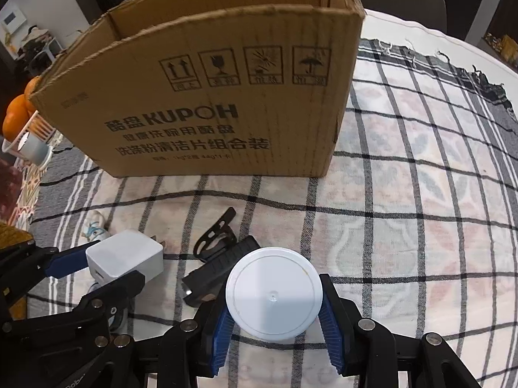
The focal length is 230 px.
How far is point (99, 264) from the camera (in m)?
0.125
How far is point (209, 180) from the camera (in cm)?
21.2
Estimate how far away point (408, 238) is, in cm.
18.4
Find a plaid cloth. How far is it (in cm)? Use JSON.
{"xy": [428, 219], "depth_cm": 18.7}
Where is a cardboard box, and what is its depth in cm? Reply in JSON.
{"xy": [225, 72], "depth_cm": 9.4}
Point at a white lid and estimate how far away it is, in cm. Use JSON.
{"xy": [273, 287], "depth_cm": 8.9}
